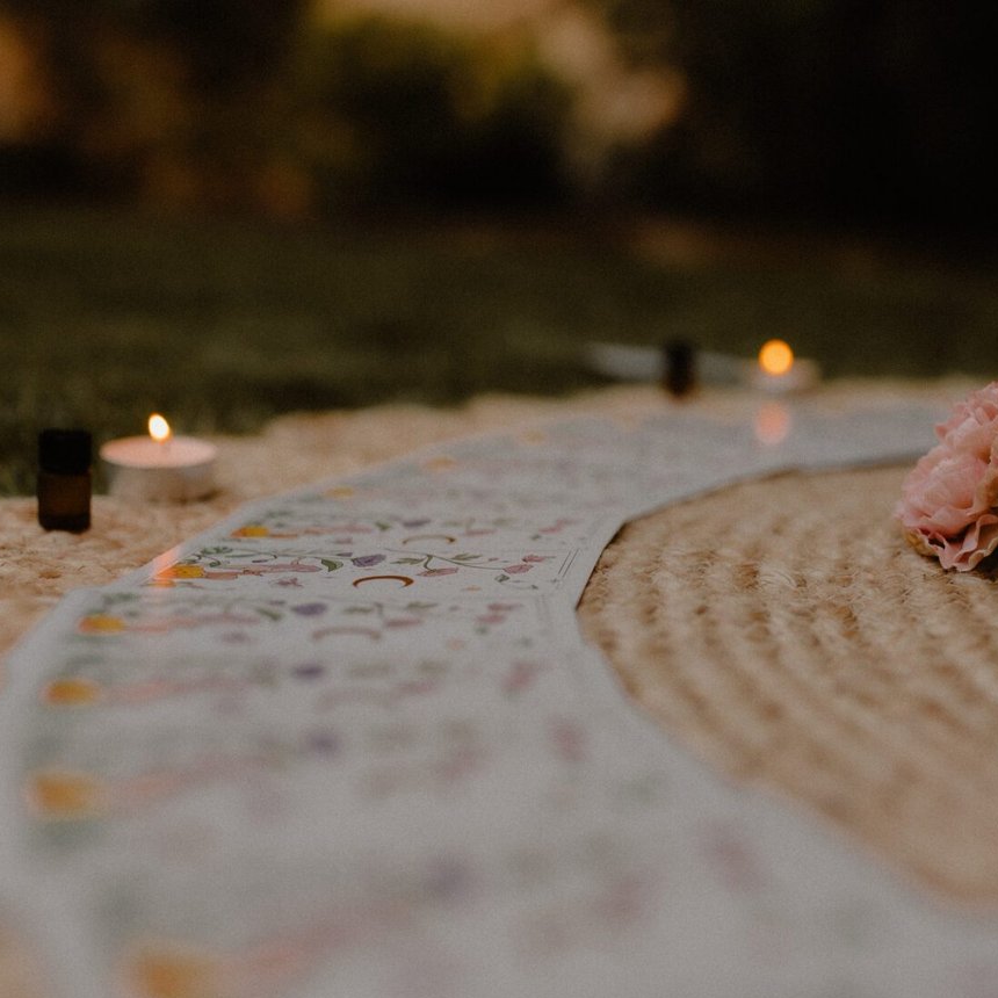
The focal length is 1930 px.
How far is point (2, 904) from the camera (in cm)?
39.2
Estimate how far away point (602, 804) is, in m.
0.432
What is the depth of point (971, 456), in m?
0.586
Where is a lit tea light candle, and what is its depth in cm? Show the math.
Position in the image: (160, 464)
Edge pixels: (102, 460), (214, 469)
Apparent span = √((214 − 102)² + (469 − 460)²) = 112 px
True span ≈ 3.9 cm
Depth = focal length × true span ÷ apparent span = 1930 × 3.9 ÷ 112 = 67.2 cm
